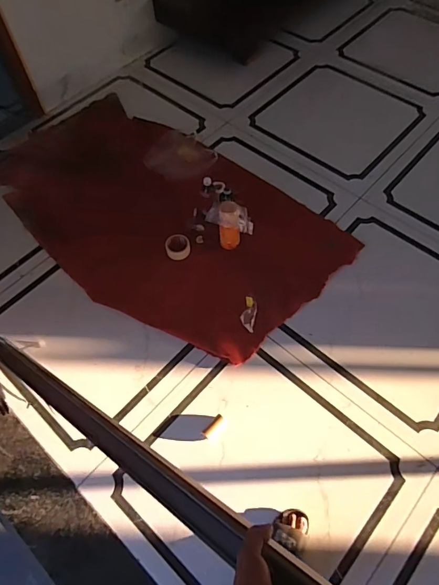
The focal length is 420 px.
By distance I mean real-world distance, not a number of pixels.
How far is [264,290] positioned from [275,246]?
0.194 m

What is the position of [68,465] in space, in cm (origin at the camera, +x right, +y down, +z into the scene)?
(-47.7, 54.5, 134.0)

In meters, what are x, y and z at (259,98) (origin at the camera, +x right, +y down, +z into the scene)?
(0.221, -1.069, 2.334)

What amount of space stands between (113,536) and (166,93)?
6.968 feet

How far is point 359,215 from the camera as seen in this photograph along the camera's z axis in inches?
71.62

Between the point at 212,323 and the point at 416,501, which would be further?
the point at 212,323

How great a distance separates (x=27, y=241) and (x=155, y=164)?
2.228 ft

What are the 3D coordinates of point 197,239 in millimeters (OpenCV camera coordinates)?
(-93, -220, 1763)

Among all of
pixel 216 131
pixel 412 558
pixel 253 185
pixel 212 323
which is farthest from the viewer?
pixel 216 131

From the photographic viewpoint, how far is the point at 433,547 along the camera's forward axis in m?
1.215

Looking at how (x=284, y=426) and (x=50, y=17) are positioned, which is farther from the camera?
(x=50, y=17)

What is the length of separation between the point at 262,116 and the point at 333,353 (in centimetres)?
165.0

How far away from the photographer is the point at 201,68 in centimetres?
244.2

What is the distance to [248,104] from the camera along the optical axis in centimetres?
226.5

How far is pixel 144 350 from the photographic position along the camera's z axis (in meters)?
1.557

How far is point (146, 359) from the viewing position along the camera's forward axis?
5.063ft

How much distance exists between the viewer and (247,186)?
183.3cm

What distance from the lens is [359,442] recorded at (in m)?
1.357

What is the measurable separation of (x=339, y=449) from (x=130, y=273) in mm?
1002

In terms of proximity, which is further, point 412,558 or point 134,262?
point 134,262

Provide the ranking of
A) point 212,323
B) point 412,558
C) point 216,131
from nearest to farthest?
point 412,558 < point 212,323 < point 216,131

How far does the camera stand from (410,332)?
5.289 feet

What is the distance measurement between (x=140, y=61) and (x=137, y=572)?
2.455 m
